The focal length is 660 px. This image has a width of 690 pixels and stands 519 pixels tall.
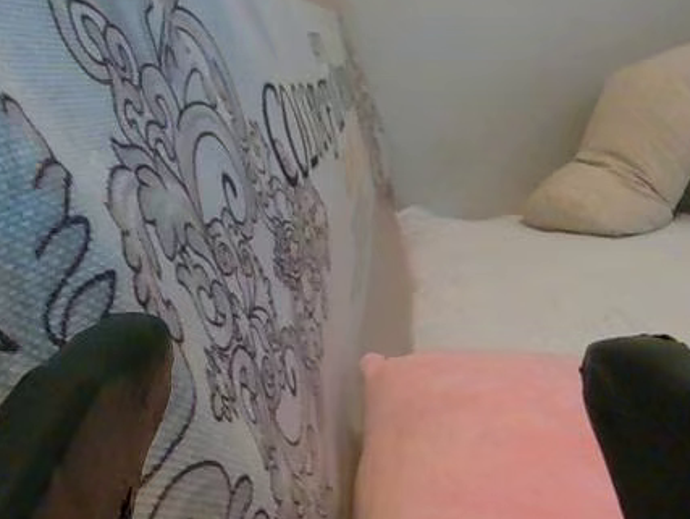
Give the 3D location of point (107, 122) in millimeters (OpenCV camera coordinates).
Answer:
(-56, -32, 154)

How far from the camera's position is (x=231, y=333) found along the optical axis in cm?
20.6

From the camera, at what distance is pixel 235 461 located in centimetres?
16.5

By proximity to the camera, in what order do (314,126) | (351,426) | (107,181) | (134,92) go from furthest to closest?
1. (314,126)
2. (351,426)
3. (134,92)
4. (107,181)

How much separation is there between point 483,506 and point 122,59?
22.1 centimetres

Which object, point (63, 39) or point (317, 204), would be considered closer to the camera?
point (63, 39)

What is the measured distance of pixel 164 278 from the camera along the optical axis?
0.155 metres

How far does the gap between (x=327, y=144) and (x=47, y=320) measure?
1.550ft

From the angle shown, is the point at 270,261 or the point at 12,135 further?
the point at 270,261

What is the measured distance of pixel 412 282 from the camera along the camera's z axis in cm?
92.4

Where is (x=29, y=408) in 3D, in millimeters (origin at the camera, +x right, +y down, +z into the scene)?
(-35, 16, 71)

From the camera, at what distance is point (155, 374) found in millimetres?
95

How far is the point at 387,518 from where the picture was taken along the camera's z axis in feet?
0.932

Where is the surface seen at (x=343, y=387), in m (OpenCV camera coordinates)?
(-0.001, 0.079, 0.402)

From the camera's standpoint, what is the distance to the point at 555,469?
29.6 centimetres

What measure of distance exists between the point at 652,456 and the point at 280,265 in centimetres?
23.7

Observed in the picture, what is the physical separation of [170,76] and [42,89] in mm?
91

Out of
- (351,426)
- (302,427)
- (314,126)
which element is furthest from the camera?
(314,126)

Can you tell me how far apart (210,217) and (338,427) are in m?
0.182

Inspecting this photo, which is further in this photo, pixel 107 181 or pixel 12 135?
pixel 107 181

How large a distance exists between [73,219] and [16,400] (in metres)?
0.052

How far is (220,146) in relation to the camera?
25.0 cm

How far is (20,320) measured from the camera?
0.100 meters
